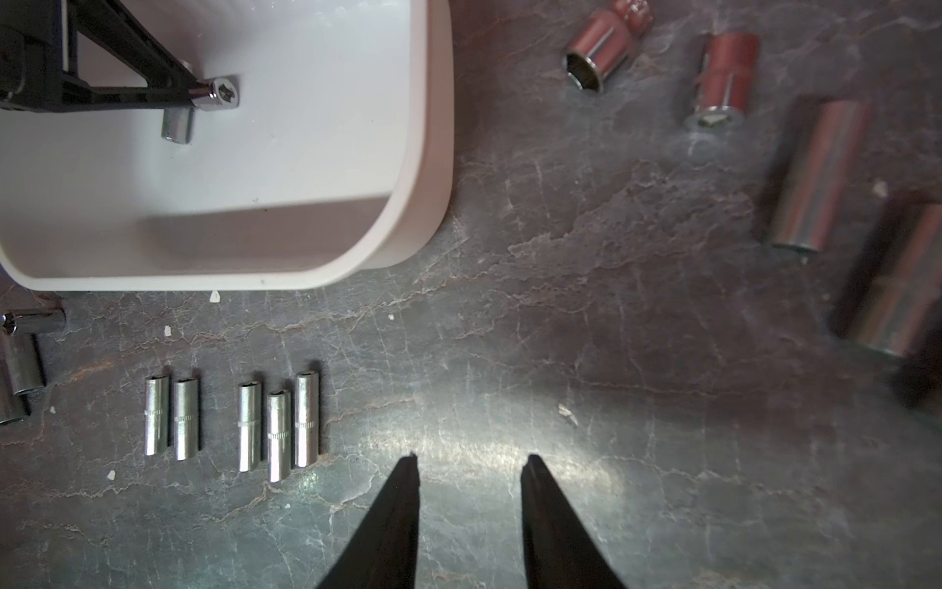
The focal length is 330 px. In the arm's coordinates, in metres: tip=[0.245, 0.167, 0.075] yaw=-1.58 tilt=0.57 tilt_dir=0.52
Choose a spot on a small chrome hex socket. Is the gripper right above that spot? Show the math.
Small chrome hex socket: at (222, 94)
Spot straight below the gripper: (509, 406)
Error right in the picture ≈ -0.173 m
Error up in the picture ≈ 0.162 m
Picture right, in the arm's axes = (cos(yaw), sin(yaw)) = (cos(-1.58), sin(-1.58)) = (-0.009, -1.000)
Picture up, in the arm's axes = (-sin(yaw), cos(yaw)) = (1.000, -0.009)
Move = error right × picture right + error up × picture up = -0.173 × (-0.009, -1.000) + 0.162 × (1.000, -0.009) = (0.164, 0.172) m
Target = tip + move = (0.245, 0.167) + (0.164, 0.172) = (0.409, 0.339) m
Distance to move = √(0.164² + 0.172²) = 0.238 m
Lined up (within 0.02 m)? 0.238 ≥ 0.02, so no
